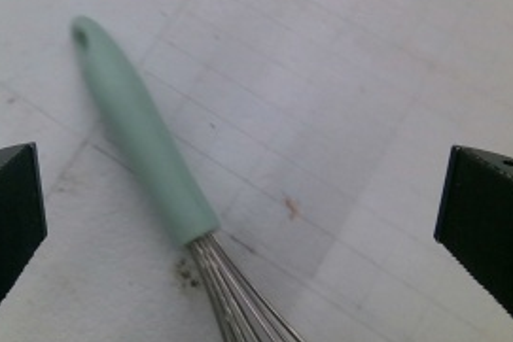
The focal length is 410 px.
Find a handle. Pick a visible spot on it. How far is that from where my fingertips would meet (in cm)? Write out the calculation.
Where the fingertips would meet: pixel (233, 165), depth ~ 11.4 cm
Handle: pixel (120, 91), depth ~ 20.2 cm
Ahead = object depth - fingertip depth = 20.2 - 11.4 = 8.8 cm
Right of the fingertips ~ -4.8 cm
Down from the fingertips ~ -3.0 cm
Distance = sqrt(ahead**2 + right**2 + down**2) = sqrt(8.8**2 + (-4.8)**2 + (-3.0)**2) = 10.5 cm
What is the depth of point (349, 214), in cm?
18.9
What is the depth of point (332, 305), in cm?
18.0
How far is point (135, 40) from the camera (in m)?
0.217
